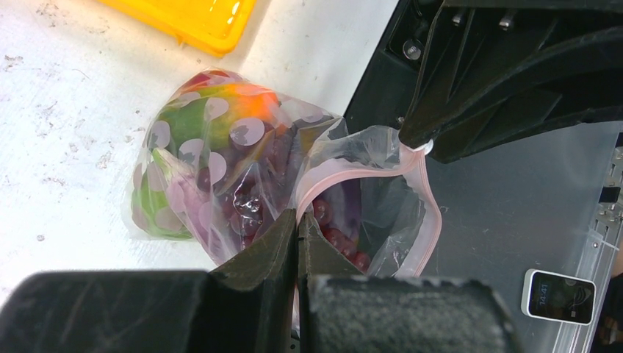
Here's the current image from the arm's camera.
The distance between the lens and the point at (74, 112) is 34.4 centimeters.
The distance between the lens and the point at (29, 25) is 33.6 centimeters.
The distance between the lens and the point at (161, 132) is 27.8 centimeters.
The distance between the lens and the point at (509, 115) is 18.1 centimeters.
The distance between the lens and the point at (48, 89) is 33.8 centimeters.
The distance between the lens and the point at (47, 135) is 33.6 centimeters.
